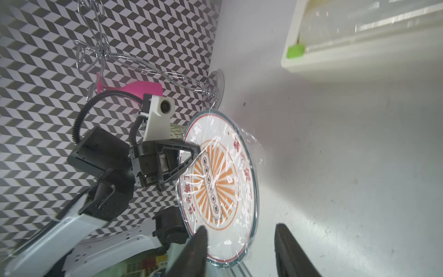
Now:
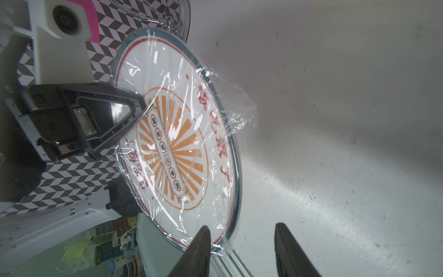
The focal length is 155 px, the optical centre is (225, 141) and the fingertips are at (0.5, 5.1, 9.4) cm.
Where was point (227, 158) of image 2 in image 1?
[250, 185]
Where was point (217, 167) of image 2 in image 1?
[244, 191]
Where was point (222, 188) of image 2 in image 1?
[246, 209]
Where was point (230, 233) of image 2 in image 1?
[247, 248]
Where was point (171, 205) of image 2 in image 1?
[209, 227]
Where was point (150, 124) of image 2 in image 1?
[202, 164]
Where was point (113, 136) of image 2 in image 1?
[177, 172]
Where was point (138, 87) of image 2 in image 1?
[198, 140]
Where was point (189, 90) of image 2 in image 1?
[228, 140]
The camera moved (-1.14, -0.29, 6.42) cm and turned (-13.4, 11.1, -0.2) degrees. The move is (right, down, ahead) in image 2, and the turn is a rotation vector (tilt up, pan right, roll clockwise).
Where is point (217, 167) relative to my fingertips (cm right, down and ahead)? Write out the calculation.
Same point in image 1: (244, 191)
Lens distortion: small, but non-square pixels can throw off triangulation
Estimated depth ≈ 10.9 cm
Right of the camera = (x − centre x) × depth ÷ focal length = (217 − 225) × 10.9 ÷ 155 = -0.6 cm
Down from the camera = (y − centre y) × depth ÷ focal length = (167 − 141) × 10.9 ÷ 155 = 1.8 cm
From the fingertips = (right, down, depth) − fingertips = (-0.6, 1.8, 10.9) − (0.5, 5.1, 9.4) = (-1.1, -3.3, 1.5) cm
Between the fingers? no
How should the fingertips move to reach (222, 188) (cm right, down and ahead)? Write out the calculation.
Same point in image 1: (246, 209)
Lens distortion: small, but non-square pixels can throw off triangulation
Estimated depth ≈ 11.0 cm
Right of the camera ≈ -0.3 cm
Down from the camera ≈ 3.1 cm
From the fingertips = (right, down, depth) − fingertips = (-0.3, 3.1, 11.0) − (0.5, 5.1, 9.4) = (-0.8, -2.0, 1.6) cm
Between the fingers? no
